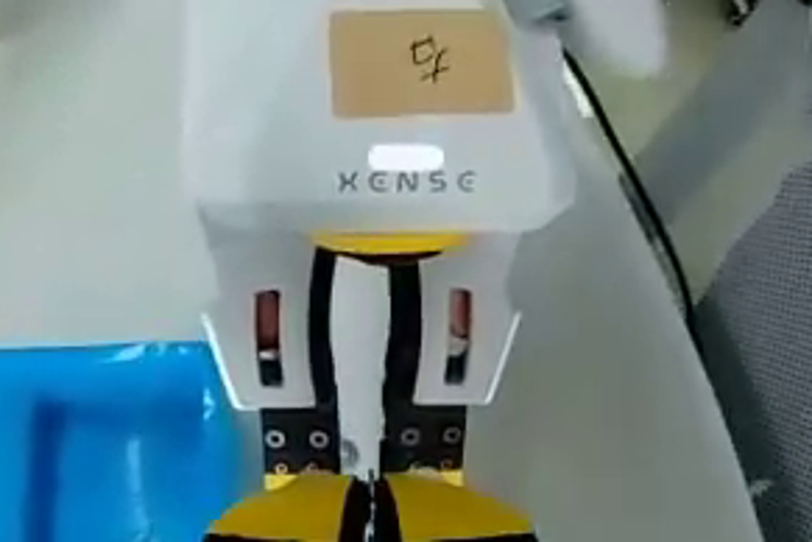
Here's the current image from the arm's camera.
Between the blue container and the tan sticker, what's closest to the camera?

The tan sticker sits closer.

